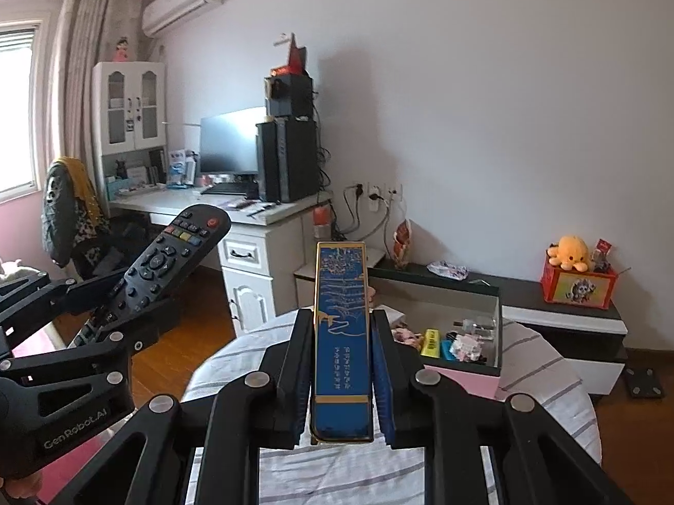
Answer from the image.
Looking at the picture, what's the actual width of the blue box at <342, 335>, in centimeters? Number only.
1.7

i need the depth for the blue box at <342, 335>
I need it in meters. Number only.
0.100

